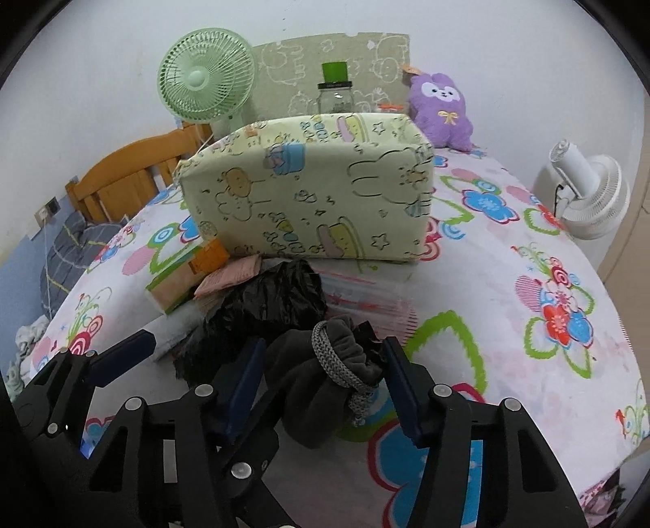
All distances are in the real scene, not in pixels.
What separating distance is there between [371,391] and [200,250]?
0.157 metres

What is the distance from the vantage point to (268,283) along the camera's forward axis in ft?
0.441

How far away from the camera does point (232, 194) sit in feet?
0.560

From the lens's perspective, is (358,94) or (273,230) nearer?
(273,230)

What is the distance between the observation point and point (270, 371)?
0.364ft

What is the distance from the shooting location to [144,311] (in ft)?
0.627

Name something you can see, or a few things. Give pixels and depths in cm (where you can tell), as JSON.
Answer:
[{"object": "crumpled black garment", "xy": [263, 308], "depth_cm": 12.7}, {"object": "grey drawstring pouch", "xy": [325, 378], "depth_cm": 9.8}, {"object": "white fan", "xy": [585, 191]}, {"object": "purple plush toy", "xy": [441, 110], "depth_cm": 39.0}]

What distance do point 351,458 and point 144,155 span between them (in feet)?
3.110

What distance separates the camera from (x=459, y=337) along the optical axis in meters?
0.143

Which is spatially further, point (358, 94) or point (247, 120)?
point (247, 120)

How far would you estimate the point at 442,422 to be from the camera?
0.202ft

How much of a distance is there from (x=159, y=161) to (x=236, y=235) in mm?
722

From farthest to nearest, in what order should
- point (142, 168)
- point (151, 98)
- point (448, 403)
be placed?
point (142, 168), point (151, 98), point (448, 403)

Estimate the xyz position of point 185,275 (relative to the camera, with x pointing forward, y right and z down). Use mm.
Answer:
(168, -103, -2)

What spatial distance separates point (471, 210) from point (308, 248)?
0.200 m

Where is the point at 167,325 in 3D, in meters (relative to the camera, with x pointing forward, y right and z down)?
(0.154, -0.112, 0.034)

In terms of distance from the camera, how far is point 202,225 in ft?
0.644

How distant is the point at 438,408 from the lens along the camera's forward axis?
2.65 inches
